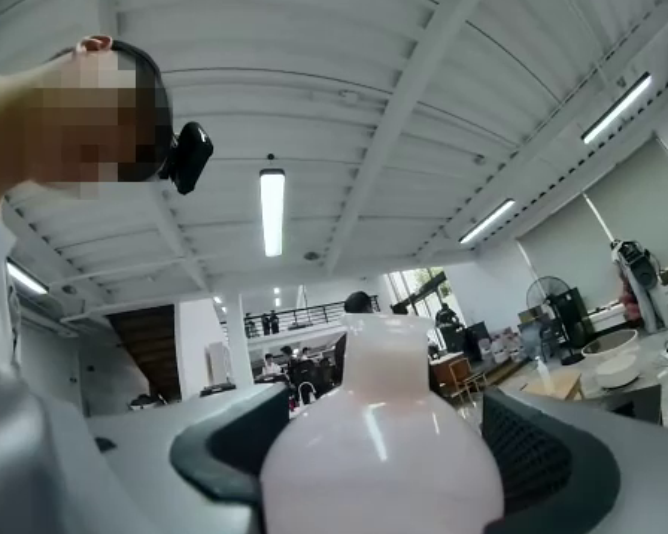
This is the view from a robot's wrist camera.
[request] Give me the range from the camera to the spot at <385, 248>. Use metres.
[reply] 3.77
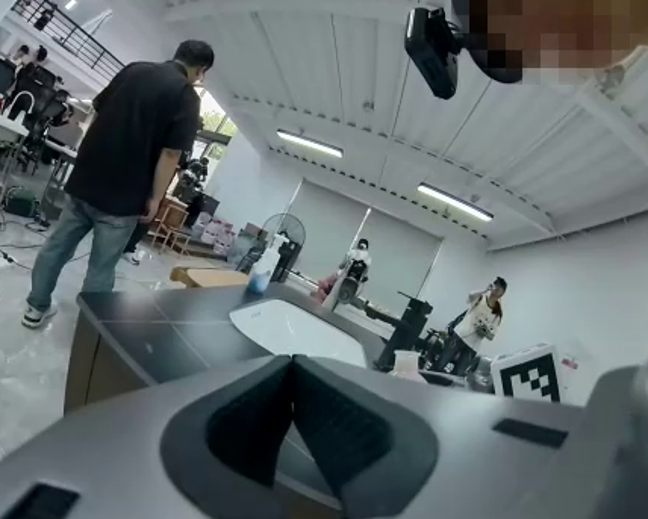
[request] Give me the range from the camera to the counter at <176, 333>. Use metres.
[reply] 0.24
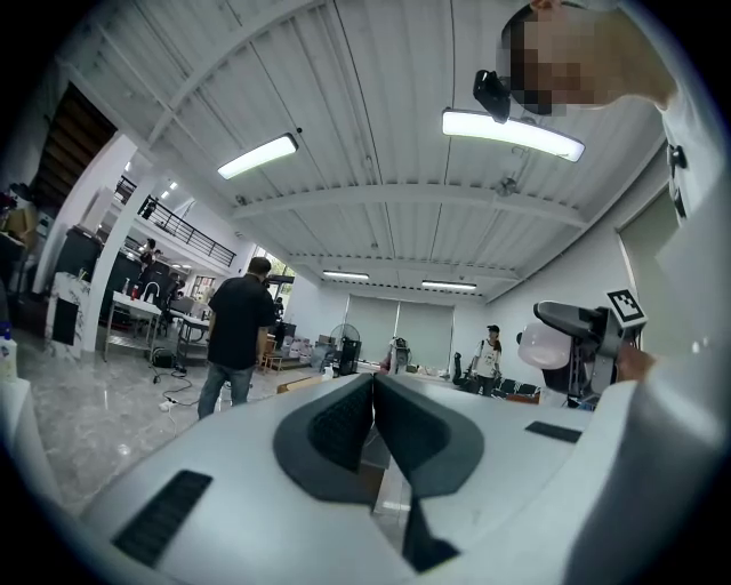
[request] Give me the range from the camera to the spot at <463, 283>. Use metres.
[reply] 3.31
